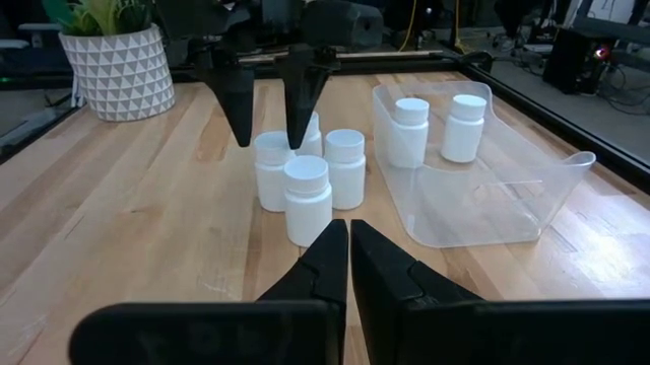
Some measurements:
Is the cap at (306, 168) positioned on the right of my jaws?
no
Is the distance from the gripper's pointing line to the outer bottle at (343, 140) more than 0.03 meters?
no
